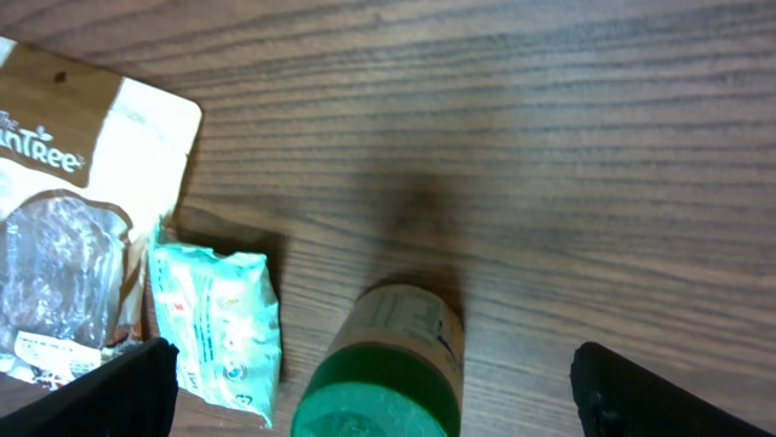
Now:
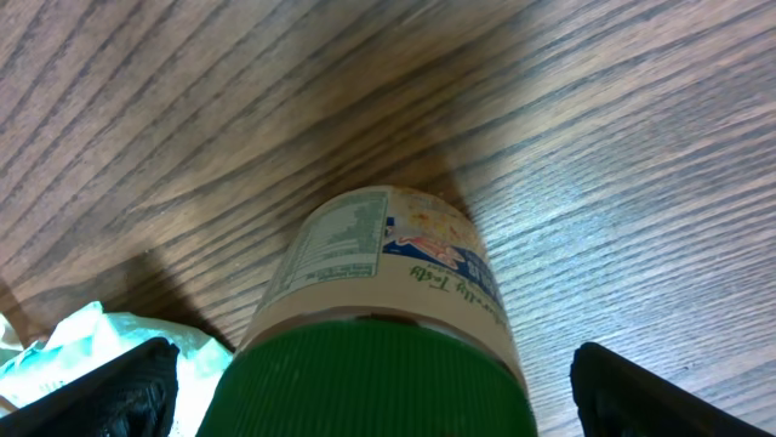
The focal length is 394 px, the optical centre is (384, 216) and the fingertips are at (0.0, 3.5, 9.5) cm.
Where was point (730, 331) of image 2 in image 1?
out of view
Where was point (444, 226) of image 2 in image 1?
[458, 339]
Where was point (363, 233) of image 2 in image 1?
[429, 322]
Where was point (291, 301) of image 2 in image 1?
[393, 336]
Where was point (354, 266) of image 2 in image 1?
[424, 338]
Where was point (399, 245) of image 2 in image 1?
[443, 339]
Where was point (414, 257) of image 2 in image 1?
[447, 349]
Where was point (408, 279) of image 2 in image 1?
[444, 358]
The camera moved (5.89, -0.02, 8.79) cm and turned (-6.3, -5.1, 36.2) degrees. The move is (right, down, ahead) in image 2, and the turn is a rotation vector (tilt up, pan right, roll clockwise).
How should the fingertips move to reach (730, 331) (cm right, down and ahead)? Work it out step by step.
Same point in image 1: out of view, so can't triangulate
Estimated depth ≈ 14.3 cm
Right of the camera = (x - centre x) × depth / focal length = (730 - 384) × 14.3 / 394 = 12.6 cm
Down from the camera = (y - centre y) × depth / focal length = (331 - 216) × 14.3 / 394 = 4.2 cm
Offset = (right, down, depth) - fingertips = (12.6, 4.2, 14.3) - (0.0, 3.5, 9.5) = (12.6, 0.7, 4.8) cm
Is that point where the fingertips would close? no
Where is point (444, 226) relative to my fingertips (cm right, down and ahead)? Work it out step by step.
Same point in image 1: (458, 339)
Lens distortion: small
Without the rotation = (458, 339) rotated by (6.3, 5.1, -36.2) degrees = (537, 220)
Shift in x = 537 - 444 = 93 px
Pixels from centre = 537 - 384 = 153 px
Depth = (focal length × move right - pixels from centre × move ahead) / shift = (394 × 5.89 - 153 × 8.79) / 93 = (2320.66 - 1344.87) / 93 = 975.79 / 93 = 10.5 cm
Right of the camera = (x - centre x) × depth / focal length = (444 - 384) × 10.5 / 394 = 1.6 cm
Down from the camera = (y - centre y) × depth / focal length = (226 - 216) × 10.5 / 394 = 0.3 cm
Offset = (right, down, depth) - fingertips = (1.6, 0.3, 10.5) - (0.0, 3.5, 9.5) = (1.6, -3.2, 1.0) cm
Is that point where the fingertips would close? no
